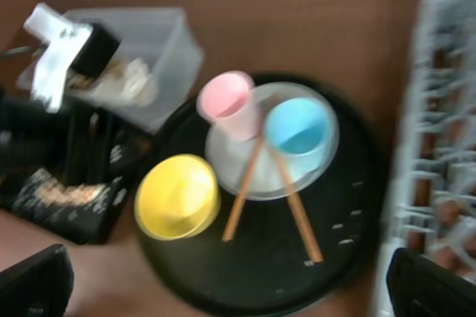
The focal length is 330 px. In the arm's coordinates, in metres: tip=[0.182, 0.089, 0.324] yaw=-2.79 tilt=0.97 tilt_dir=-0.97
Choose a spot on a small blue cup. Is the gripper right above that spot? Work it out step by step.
Small blue cup: pixel (298, 129)
Spot straight below the gripper: (324, 307)
Error right in the picture ≈ -0.001 m
Error up in the picture ≈ 0.208 m
Picture right, in the arm's axes = (cos(yaw), sin(yaw)) = (cos(-2.79), sin(-2.79)) = (-0.939, -0.344)
Picture up, in the arm's axes = (-sin(yaw), cos(yaw)) = (0.344, -0.939)
Move = error right × picture right + error up × picture up = -0.001 × (-0.939, -0.344) + 0.208 × (0.344, -0.939) = (0.072, -0.195) m
Target = tip + move = (0.182, 0.089) + (0.072, -0.195) = (0.254, -0.106) m
Length of the move = √(0.072² + (-0.195)²) = 0.208 m
Lined up (within 0.02 m)? 0.208 ≥ 0.02, so no
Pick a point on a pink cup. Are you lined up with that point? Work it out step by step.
Pink cup: pixel (226, 104)
Spot straight below the gripper: (324, 307)
Error right in the picture ≈ -0.101 m
Error up in the picture ≈ 0.268 m
Picture right, in the arm's axes = (cos(yaw), sin(yaw)) = (cos(-2.79), sin(-2.79)) = (-0.939, -0.344)
Picture up, in the arm's axes = (-sin(yaw), cos(yaw)) = (0.344, -0.939)
Move = error right × picture right + error up × picture up = -0.101 × (-0.939, -0.344) + 0.268 × (0.344, -0.939) = (0.187, -0.217) m
Target = tip + move = (0.182, 0.089) + (0.187, -0.217) = (0.369, -0.128) m
Length of the move = √(0.187² + (-0.217)²) = 0.286 m
Lined up (within 0.02 m)? 0.286 ≥ 0.02, so no
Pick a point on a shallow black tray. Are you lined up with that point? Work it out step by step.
Shallow black tray: pixel (246, 279)
Spot straight below the gripper: (324, 307)
Error right in the picture ≈ -0.091 m
Error up in the picture ≈ 0.032 m
Picture right, in the arm's axes = (cos(yaw), sin(yaw)) = (cos(-2.79), sin(-2.79)) = (-0.939, -0.344)
Picture up, in the arm's axes = (-sin(yaw), cos(yaw)) = (0.344, -0.939)
Move = error right × picture right + error up × picture up = -0.091 × (-0.939, -0.344) + 0.032 × (0.344, -0.939) = (0.096, 0.001) m
Target = tip + move = (0.182, 0.089) + (0.096, 0.001) = (0.278, 0.090) m
Length of the move = √(0.096² + 0.001²) = 0.096 m
Lined up (within 0.02 m)? 0.096 ≥ 0.02, so no
